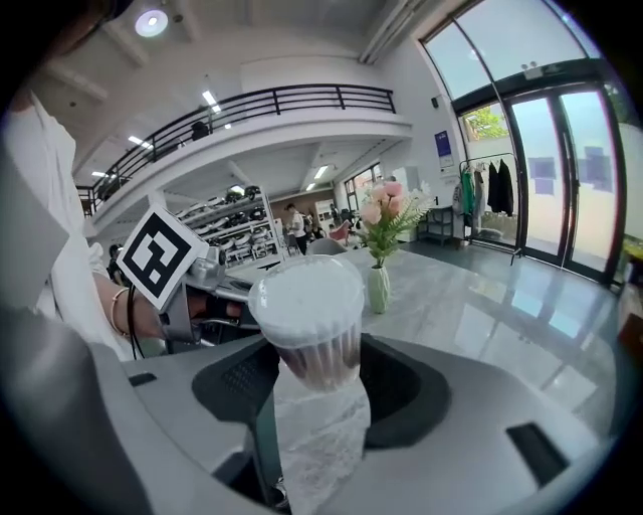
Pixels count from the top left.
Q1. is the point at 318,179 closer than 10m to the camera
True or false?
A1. true

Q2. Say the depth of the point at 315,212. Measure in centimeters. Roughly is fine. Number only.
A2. 516

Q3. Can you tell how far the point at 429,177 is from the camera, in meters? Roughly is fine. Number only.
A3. 2.46

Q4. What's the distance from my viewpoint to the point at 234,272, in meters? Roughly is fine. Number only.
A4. 2.93

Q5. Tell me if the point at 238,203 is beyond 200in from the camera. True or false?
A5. false

